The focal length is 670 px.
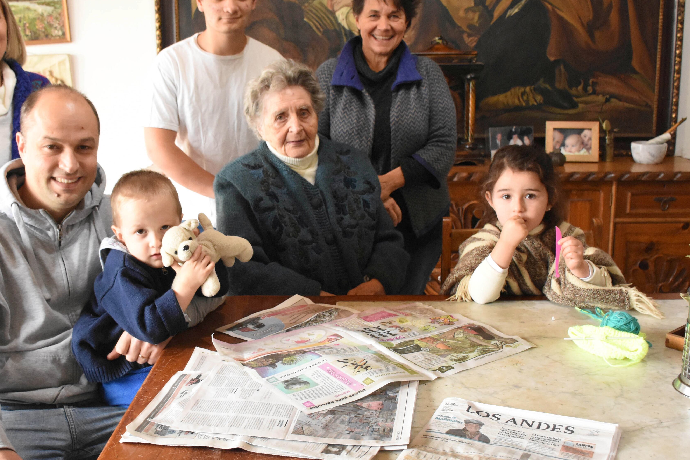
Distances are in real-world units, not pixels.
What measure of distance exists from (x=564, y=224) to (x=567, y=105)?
237 cm

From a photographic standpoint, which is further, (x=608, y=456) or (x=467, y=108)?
(x=467, y=108)

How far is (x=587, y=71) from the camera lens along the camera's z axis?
13.5ft

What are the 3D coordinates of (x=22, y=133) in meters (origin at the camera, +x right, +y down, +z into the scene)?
(-0.79, -0.24, 1.61)

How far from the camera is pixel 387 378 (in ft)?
4.11

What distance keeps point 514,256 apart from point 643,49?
2.74 metres

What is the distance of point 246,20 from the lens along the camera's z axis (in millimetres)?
2898

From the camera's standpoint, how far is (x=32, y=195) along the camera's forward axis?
1.61 metres

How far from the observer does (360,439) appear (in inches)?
41.7

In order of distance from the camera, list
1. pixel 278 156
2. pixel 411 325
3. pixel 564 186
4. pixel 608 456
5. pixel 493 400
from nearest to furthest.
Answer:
pixel 608 456
pixel 493 400
pixel 411 325
pixel 278 156
pixel 564 186

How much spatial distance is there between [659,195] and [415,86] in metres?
1.99

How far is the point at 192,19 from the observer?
4059mm

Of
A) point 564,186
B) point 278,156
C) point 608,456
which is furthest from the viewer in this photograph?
point 564,186

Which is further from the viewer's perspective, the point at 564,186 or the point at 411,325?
the point at 564,186

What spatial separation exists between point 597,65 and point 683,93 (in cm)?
53

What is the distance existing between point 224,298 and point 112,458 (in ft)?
2.55

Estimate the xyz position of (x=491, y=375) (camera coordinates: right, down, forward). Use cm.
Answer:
(28, 28, 132)

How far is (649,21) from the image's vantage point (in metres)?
4.05

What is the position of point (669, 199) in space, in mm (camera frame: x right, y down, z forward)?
(1763, -166, 3823)

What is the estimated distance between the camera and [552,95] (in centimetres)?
411

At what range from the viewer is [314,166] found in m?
2.14

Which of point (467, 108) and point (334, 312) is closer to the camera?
point (334, 312)

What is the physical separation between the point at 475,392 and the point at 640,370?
0.36 metres
